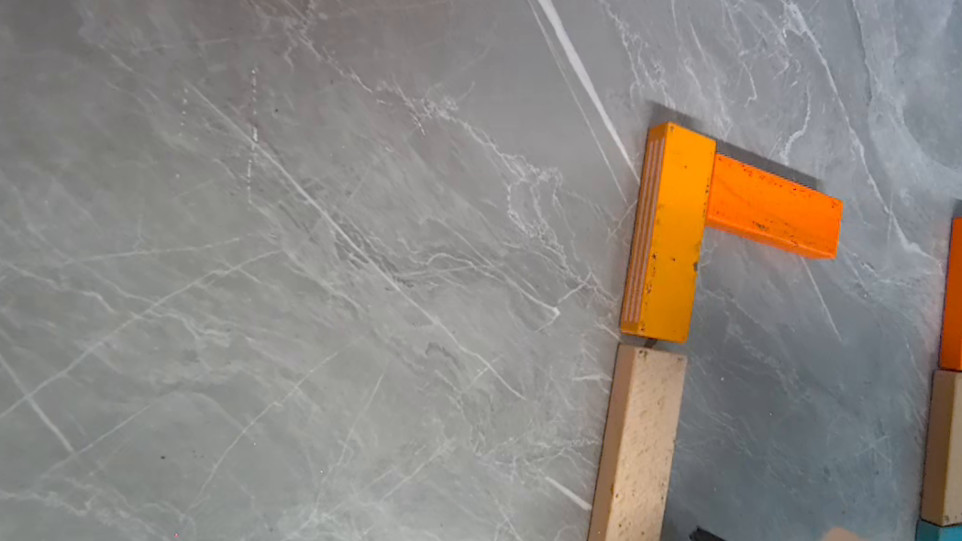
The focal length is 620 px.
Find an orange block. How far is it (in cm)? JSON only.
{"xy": [774, 214], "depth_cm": 29.5}
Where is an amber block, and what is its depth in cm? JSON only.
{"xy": [668, 233], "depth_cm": 26.6}
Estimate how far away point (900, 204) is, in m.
0.363
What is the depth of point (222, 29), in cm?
19.5
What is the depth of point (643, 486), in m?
0.266
